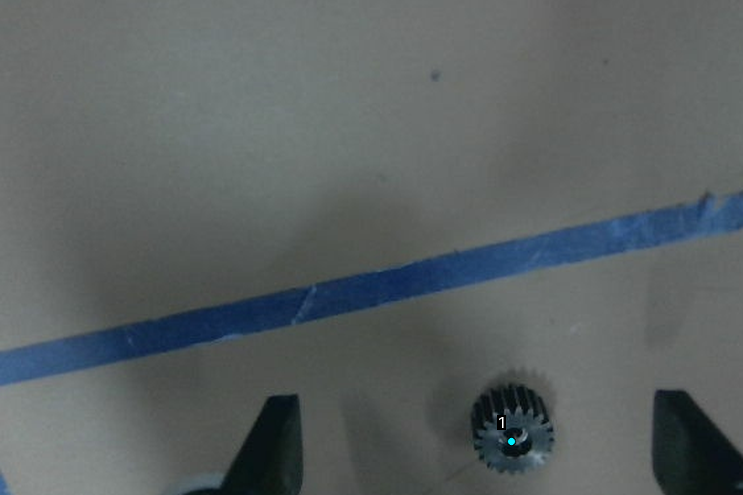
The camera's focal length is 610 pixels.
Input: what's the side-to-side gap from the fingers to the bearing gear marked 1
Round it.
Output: right by 1 cm
